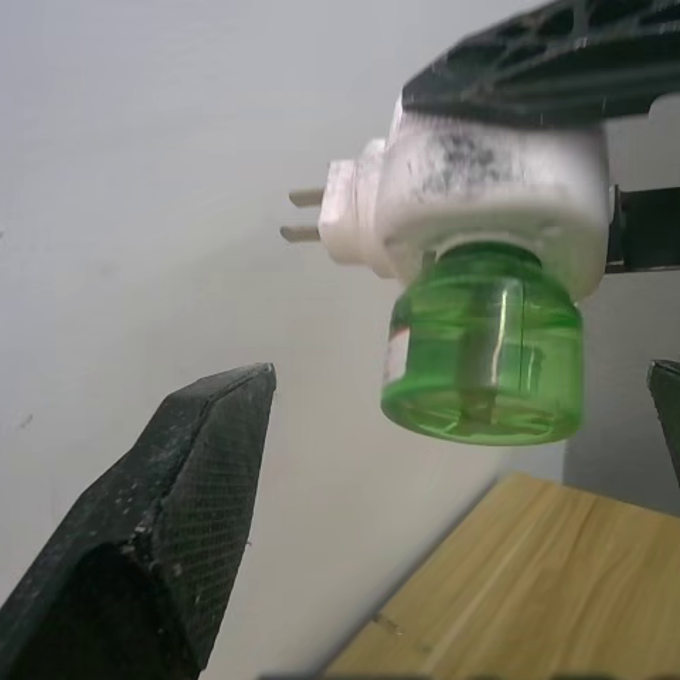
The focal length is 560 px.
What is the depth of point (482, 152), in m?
0.101
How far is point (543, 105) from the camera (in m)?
0.097
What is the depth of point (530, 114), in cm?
9.8
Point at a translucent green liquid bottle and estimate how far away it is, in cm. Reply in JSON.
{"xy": [485, 329], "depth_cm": 10.0}
